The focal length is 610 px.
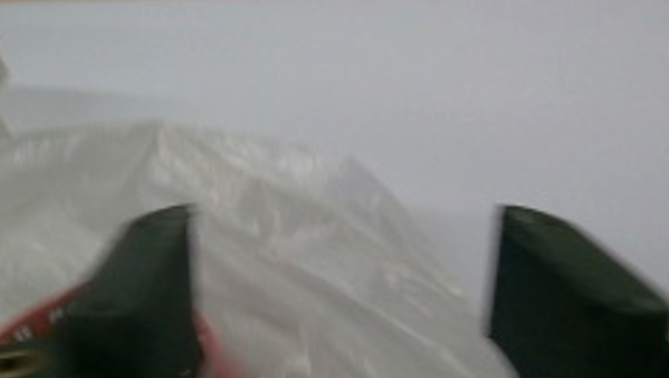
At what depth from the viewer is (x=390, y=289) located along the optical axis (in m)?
0.20

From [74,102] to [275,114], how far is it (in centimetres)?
13.4

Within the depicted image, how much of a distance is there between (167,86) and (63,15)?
171 millimetres

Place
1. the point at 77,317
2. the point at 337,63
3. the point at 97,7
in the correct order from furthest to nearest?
the point at 97,7
the point at 337,63
the point at 77,317

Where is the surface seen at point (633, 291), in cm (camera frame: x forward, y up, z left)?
(7.7, -1.3, -3.7)

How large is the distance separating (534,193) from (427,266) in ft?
0.16

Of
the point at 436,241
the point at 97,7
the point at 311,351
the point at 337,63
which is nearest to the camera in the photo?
the point at 311,351

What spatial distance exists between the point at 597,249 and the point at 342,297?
4.53 inches

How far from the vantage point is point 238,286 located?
201mm

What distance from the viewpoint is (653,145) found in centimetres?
21.9

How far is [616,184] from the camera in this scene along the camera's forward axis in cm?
21.0

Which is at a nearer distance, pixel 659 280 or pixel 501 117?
pixel 659 280

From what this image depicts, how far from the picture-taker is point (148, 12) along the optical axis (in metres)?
0.41

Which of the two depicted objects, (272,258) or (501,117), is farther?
(501,117)

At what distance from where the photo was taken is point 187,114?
0.31 meters

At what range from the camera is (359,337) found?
0.598 ft

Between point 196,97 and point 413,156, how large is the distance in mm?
131

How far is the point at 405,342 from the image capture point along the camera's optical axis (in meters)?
0.18

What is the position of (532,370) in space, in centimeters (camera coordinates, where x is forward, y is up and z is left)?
(9.1, -2.7, -3.0)

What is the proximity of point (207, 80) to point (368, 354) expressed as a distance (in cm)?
19.9

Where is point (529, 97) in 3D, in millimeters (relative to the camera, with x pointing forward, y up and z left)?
(254, 37, -78)

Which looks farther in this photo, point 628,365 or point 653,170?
point 653,170

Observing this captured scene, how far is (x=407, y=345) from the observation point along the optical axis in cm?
17.9
